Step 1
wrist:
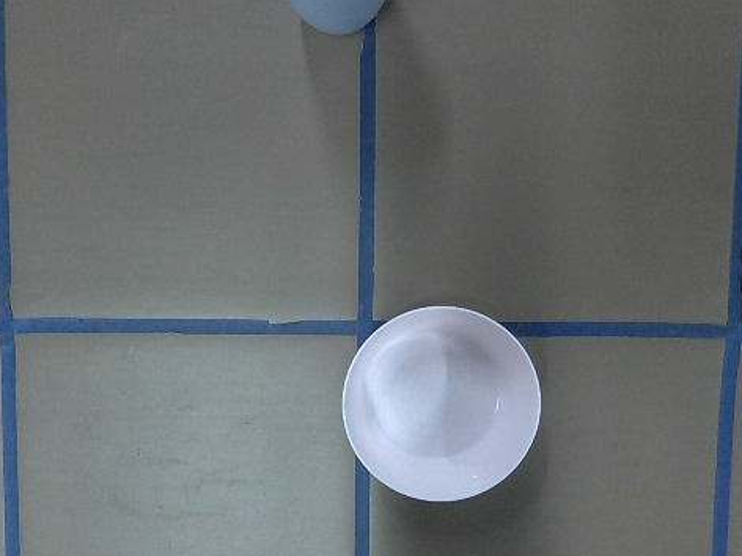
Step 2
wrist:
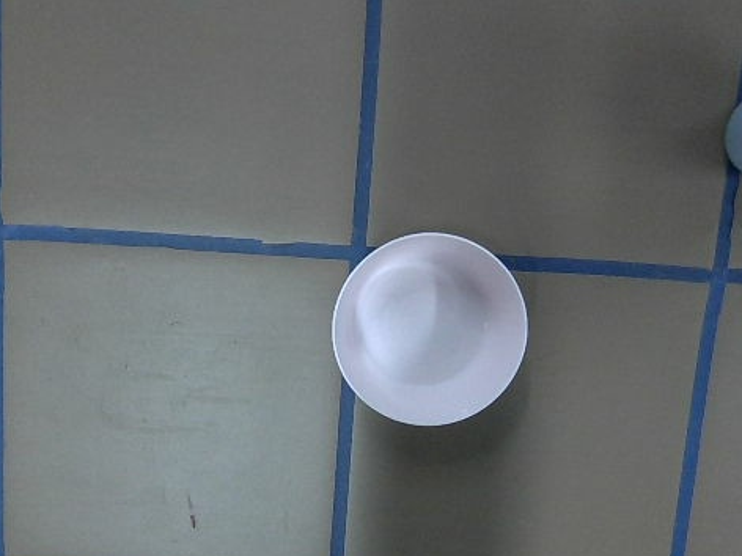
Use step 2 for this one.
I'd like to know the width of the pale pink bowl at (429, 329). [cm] 12.0 cm
